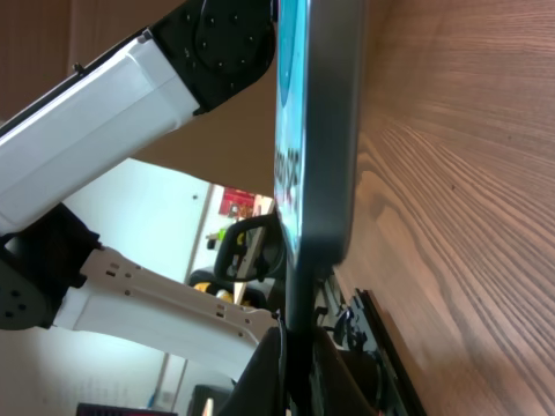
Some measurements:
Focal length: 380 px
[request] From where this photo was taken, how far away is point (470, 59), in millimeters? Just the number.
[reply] 439
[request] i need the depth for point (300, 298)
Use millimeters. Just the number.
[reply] 83
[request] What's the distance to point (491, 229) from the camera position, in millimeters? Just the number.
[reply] 342
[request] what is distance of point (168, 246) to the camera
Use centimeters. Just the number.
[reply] 253.7
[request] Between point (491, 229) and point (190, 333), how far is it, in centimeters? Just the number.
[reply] 29.7
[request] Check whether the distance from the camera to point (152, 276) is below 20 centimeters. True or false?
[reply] false
